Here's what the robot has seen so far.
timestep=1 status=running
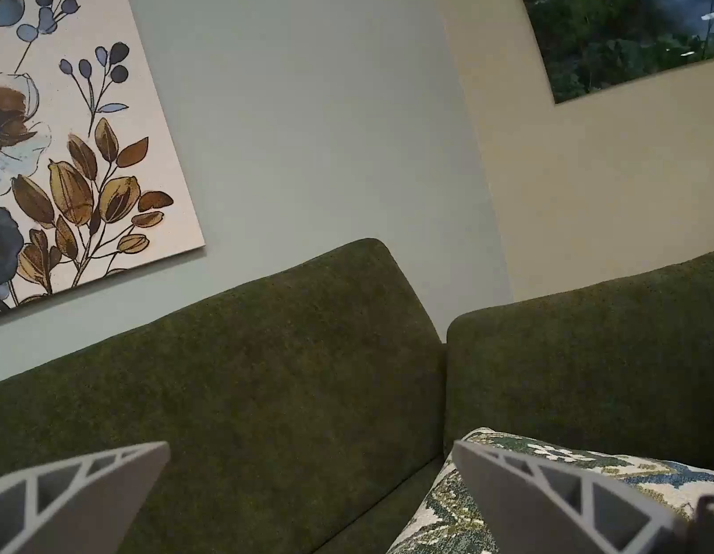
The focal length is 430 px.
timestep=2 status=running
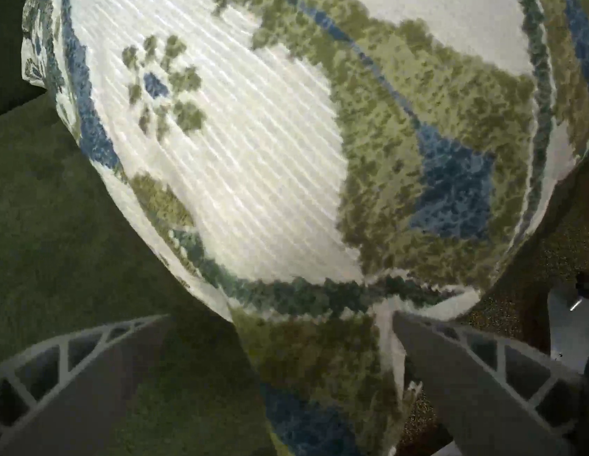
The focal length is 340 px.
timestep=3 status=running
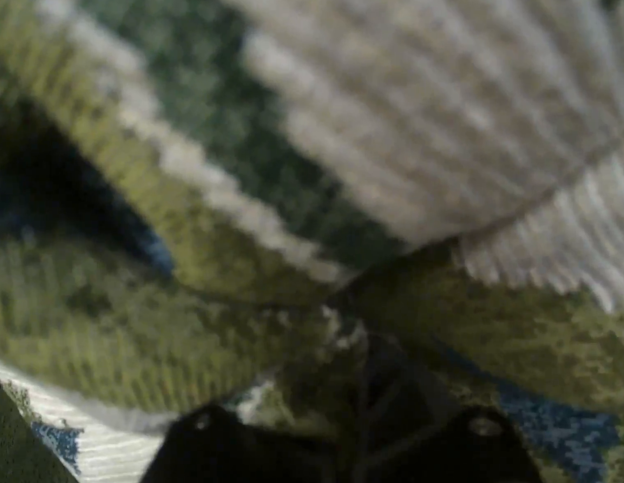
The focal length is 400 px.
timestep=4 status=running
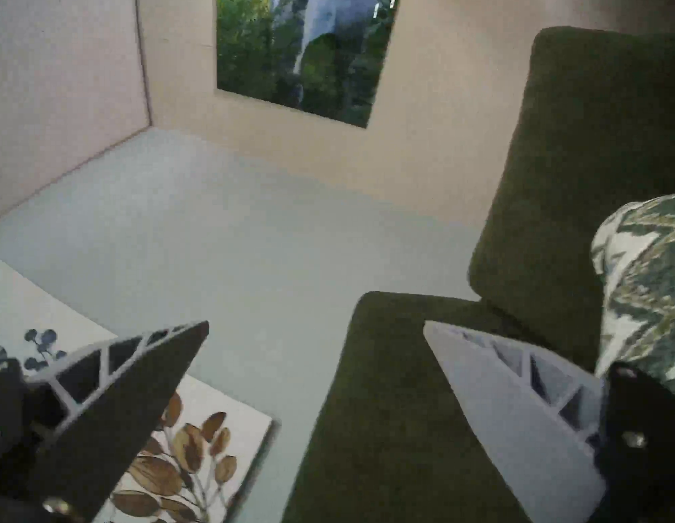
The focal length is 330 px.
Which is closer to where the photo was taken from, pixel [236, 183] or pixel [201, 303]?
pixel [201, 303]
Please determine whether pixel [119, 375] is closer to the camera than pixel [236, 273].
yes
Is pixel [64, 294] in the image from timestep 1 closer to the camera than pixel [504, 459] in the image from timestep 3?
no
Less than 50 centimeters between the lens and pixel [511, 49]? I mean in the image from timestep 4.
no
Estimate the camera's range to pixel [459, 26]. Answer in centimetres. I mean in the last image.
111.8 centimeters
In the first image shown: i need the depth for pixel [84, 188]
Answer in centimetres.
84.9 centimeters
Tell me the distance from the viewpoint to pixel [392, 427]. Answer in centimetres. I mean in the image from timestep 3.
7.7 centimeters
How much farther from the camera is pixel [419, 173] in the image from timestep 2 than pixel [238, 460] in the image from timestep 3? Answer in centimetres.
2.0 centimeters
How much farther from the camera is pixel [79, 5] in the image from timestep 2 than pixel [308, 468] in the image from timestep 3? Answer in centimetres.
4.9 centimeters
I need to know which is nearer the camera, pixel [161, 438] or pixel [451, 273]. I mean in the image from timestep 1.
pixel [161, 438]
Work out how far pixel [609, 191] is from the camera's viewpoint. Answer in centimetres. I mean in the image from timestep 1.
145.4 centimeters
